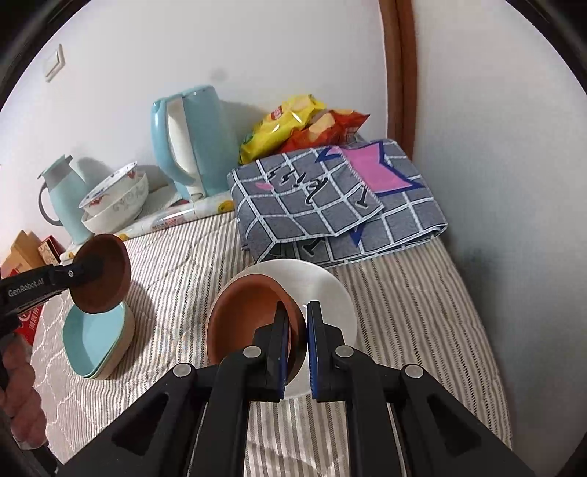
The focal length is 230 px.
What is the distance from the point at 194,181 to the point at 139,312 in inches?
8.89

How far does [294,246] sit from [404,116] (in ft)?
1.370

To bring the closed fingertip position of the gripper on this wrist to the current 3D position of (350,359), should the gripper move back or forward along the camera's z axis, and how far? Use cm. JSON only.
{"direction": "back", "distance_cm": 5.6}

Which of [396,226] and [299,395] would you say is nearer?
[299,395]

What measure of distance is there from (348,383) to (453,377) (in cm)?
18.4

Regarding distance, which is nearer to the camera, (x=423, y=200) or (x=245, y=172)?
(x=423, y=200)

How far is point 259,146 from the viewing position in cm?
37.3

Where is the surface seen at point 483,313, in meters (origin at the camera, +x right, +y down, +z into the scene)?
(0.344, 0.118, 0.303)

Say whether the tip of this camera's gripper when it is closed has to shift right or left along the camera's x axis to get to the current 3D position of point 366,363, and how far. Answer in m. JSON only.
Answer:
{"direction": "right", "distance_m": 0.023}

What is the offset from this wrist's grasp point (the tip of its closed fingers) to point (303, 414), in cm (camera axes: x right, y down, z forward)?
(0.3, 11.0, 3.4)

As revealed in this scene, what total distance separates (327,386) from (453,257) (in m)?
0.460

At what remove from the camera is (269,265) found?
20.5 centimetres

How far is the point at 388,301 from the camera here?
0.226 m

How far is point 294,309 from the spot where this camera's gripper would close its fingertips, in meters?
0.023

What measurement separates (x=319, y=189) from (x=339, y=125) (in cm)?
11.7

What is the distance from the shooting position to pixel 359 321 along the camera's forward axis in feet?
0.707

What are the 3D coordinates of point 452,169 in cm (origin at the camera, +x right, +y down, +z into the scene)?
(29.3, -15.4, 33.6)

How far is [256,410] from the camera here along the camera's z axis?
16.8 centimetres

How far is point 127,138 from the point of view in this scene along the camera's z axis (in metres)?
0.382

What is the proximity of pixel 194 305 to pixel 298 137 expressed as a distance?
0.300m

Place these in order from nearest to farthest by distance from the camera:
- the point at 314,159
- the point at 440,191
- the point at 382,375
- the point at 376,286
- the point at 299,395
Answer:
the point at 382,375 → the point at 299,395 → the point at 376,286 → the point at 314,159 → the point at 440,191

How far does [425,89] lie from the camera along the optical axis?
316mm

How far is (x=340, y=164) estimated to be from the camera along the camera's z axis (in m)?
0.289

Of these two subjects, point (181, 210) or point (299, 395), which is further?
point (181, 210)

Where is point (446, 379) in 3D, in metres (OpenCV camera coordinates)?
(0.144, 0.126, 0.158)

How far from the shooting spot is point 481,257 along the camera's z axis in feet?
0.993

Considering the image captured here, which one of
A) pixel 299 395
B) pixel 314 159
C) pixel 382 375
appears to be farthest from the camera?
pixel 314 159
